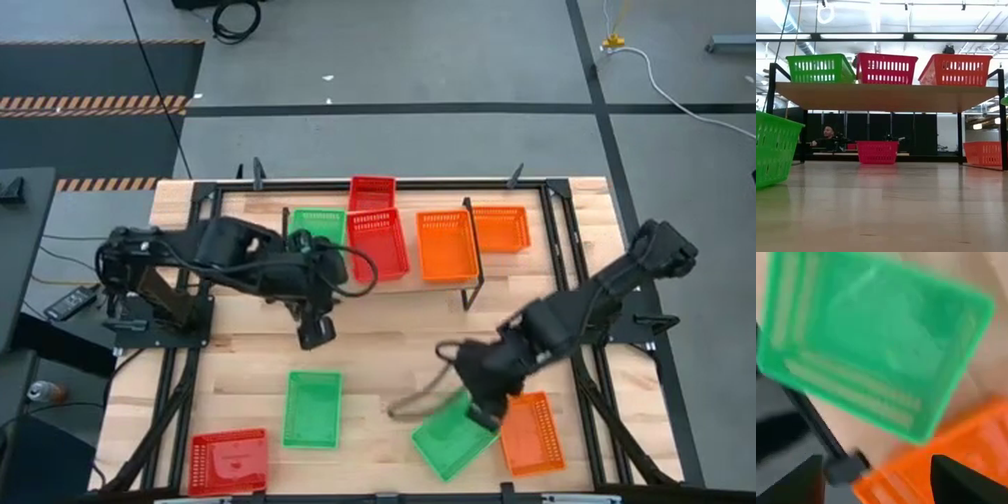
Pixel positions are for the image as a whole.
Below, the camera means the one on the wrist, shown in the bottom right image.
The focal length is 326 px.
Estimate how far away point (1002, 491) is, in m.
0.08
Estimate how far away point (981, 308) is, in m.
0.19
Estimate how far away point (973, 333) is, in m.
0.20
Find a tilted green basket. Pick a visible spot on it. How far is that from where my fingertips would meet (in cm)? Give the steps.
Where the fingertips would meet: pixel (881, 466), depth ≈ 10.9 cm
Tilted green basket: pixel (869, 329), depth ≈ 27.7 cm
Ahead = object depth - fingertip depth = 27.7 - 10.9 = 16.8 cm
Right of the fingertips ≈ 0.6 cm
Down from the fingertips ≈ -8.8 cm
Total distance = sqrt(ahead^2 + right^2 + down^2) = sqrt(16.8^2 + 0.6^2 + (-8.8)^2) = 19.0 cm
